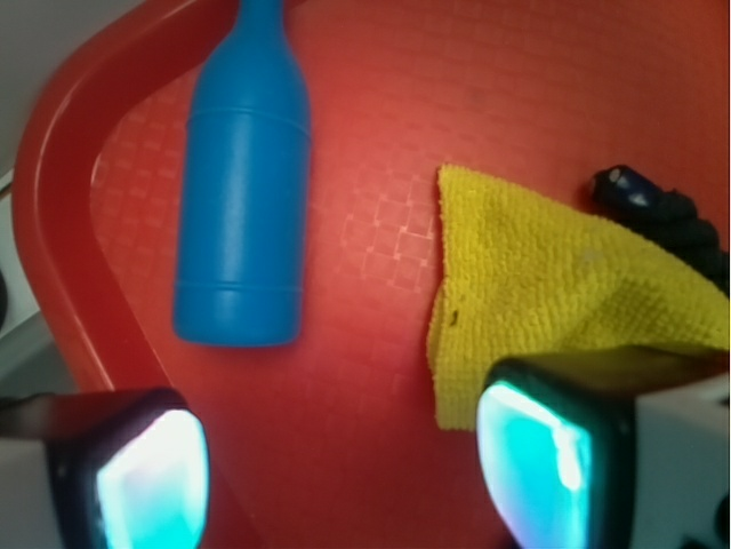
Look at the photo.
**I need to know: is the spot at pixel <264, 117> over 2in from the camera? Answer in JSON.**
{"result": true}

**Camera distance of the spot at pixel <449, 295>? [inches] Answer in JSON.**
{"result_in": 4.2}

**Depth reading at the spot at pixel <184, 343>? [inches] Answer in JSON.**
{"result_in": 4.6}

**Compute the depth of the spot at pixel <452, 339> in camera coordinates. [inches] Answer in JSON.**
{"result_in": 4.0}

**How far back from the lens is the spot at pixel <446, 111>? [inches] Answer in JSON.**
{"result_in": 4.6}

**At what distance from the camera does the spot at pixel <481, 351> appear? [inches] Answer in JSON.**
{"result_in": 3.8}

